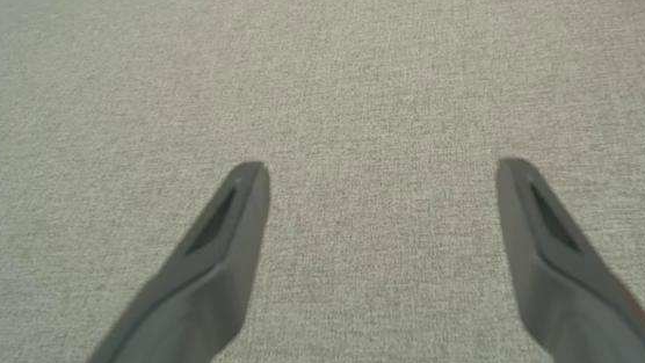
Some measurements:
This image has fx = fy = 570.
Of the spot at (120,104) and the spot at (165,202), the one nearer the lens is the spot at (165,202).
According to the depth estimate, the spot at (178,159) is 27.2 cm from the camera.
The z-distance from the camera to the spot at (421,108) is 25.0 cm.
